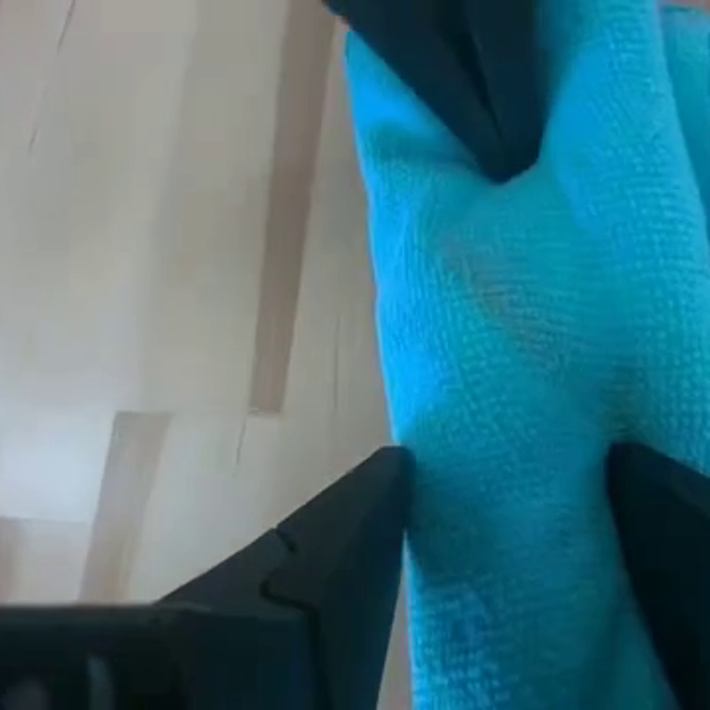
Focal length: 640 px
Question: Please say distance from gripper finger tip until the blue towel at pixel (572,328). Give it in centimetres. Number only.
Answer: 2.7

